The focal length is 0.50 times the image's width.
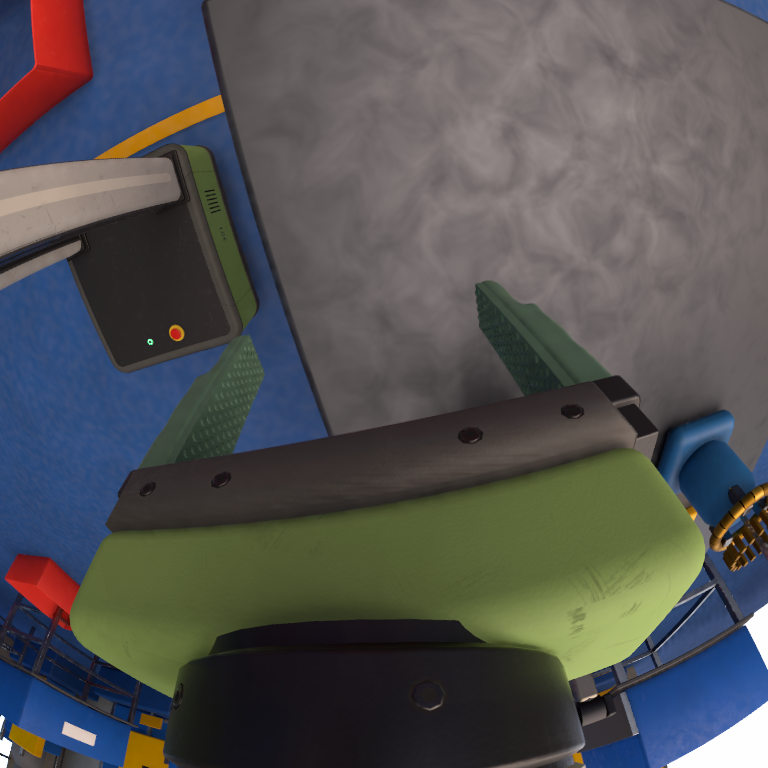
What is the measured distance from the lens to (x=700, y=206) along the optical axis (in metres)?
0.342

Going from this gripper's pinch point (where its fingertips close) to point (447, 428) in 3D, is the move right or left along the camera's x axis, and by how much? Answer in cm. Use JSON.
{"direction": "right", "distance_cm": 2.2}

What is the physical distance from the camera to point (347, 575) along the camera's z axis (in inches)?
1.91

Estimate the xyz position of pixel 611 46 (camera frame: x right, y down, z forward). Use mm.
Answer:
(247, -366, 251)

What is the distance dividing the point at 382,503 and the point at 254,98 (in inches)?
15.34

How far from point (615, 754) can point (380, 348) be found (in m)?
2.800

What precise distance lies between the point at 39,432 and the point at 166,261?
4.880 feet

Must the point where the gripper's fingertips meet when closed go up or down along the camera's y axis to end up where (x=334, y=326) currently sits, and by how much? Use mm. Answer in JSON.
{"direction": "up", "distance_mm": 37}

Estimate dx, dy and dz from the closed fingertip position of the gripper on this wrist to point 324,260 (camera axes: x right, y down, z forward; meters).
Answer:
(-0.051, -0.100, 0.194)

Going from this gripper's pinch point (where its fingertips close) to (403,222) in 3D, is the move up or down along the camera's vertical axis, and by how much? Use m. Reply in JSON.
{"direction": "up", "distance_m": 0.135}

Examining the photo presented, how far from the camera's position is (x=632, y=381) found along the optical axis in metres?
0.474

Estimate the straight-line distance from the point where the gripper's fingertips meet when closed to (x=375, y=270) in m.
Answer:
0.222

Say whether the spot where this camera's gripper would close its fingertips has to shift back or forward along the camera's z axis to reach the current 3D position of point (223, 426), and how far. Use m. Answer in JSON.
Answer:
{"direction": "back", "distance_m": 0.046}

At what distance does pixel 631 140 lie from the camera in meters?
0.309

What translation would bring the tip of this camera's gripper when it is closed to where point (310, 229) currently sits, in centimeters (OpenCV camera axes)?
(-6.4, -12.8, 17.6)

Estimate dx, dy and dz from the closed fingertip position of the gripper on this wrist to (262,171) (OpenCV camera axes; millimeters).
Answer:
(-109, -182, 142)

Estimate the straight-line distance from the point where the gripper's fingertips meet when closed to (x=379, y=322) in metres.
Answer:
0.236

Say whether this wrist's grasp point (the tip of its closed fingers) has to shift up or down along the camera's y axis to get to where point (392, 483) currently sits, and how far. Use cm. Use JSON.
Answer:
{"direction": "down", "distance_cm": 4.3}

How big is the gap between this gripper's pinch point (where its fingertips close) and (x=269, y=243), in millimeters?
241

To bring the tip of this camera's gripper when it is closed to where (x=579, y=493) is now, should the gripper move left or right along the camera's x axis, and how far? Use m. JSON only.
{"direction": "right", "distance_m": 0.039}
